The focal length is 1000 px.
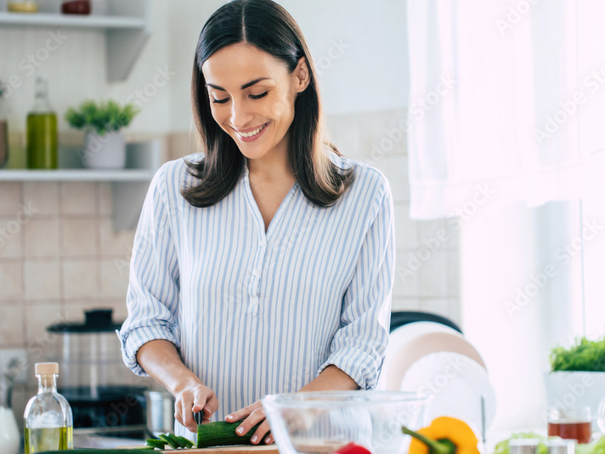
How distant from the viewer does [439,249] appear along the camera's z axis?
256cm

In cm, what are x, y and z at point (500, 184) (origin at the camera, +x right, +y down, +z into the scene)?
(48, -10, 239)

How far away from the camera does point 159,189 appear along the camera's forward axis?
5.51 ft

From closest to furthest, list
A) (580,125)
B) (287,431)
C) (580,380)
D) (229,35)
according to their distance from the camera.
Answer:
(287,431) → (229,35) → (580,380) → (580,125)

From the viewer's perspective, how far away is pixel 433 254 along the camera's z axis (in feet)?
8.45

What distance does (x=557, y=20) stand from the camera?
2244 millimetres

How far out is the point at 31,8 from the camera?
284 centimetres

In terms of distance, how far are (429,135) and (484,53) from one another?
26cm

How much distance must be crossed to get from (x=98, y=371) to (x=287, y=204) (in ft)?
4.26

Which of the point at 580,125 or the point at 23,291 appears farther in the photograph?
the point at 23,291

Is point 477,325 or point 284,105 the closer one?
point 284,105

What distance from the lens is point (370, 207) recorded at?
163 cm

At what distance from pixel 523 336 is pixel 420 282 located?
0.30 m

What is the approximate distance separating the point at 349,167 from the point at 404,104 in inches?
39.2

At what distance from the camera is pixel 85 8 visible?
2.91 meters

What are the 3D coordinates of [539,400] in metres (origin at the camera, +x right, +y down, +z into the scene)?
(0.61, 0.45, 2.55)

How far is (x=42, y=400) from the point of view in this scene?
1369mm

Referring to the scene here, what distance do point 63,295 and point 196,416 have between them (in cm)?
166

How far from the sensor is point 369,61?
2.70m

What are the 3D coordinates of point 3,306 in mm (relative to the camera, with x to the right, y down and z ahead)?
(-862, 230, 2920)

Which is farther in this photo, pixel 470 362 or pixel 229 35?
pixel 470 362

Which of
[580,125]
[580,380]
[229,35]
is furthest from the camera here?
[580,125]

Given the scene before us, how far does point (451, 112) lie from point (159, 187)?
1.03m
